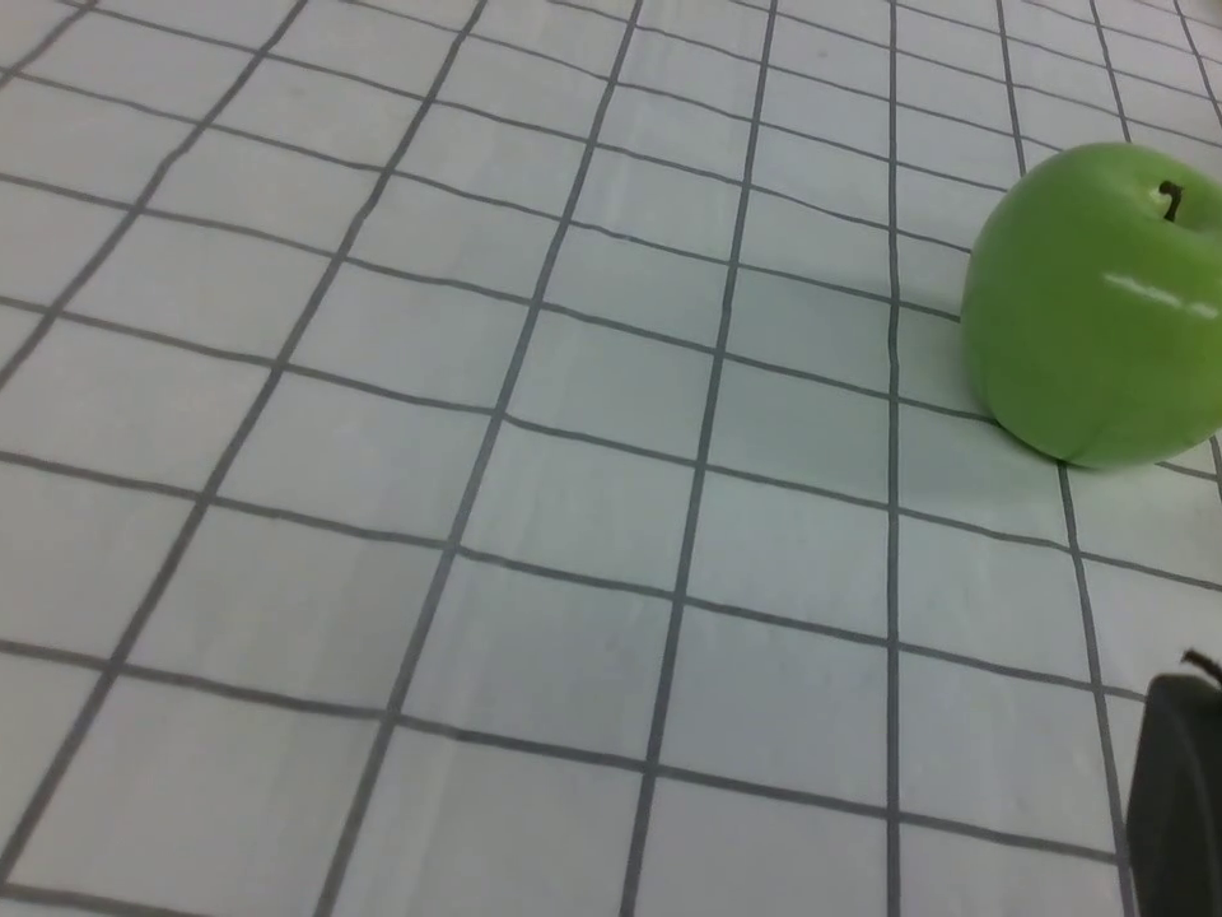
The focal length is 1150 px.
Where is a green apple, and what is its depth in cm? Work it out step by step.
Pixel: (1130, 271)
Opposite edges: (1049, 454), (1191, 168)
Span in pixels = √((1191 - 1049)² + (454 - 168)²) = 319 px
Real span ≈ 7.9 cm
Distance from the camera = focal length · real span / span in pixels = 1150 · 7.9 / 319 = 28.5 cm
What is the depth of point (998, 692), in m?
0.252
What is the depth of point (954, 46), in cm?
46.1
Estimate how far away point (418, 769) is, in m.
0.207
